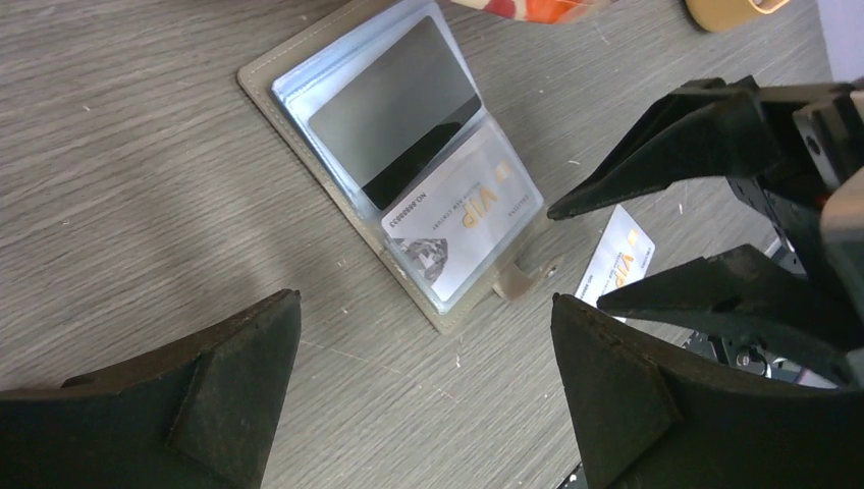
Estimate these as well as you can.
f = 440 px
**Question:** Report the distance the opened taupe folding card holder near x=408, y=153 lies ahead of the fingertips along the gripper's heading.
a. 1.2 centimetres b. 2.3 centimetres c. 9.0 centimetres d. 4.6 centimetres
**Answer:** c

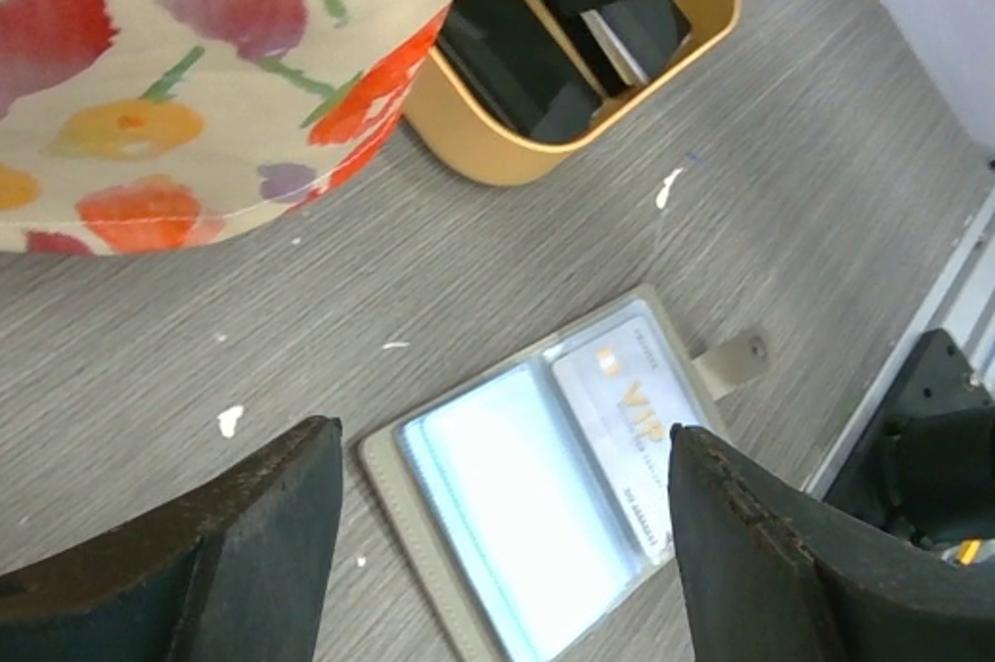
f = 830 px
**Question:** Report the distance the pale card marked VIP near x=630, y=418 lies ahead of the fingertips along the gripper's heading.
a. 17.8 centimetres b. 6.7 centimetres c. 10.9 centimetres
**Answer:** c

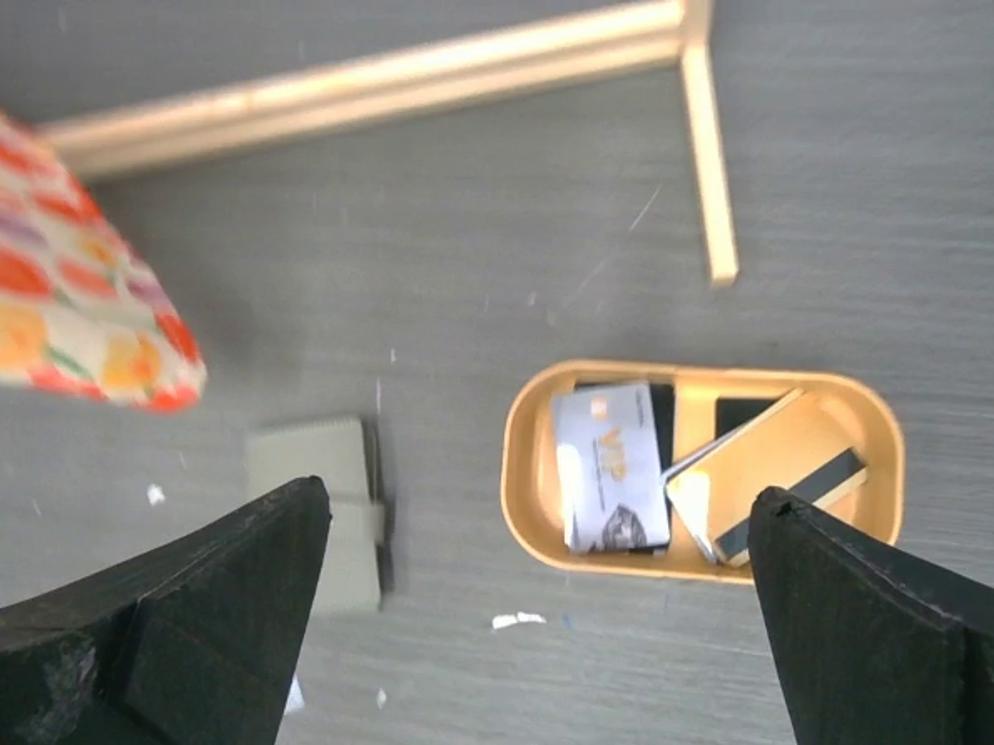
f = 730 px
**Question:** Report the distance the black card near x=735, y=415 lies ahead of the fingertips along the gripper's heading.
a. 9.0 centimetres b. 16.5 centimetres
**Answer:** b

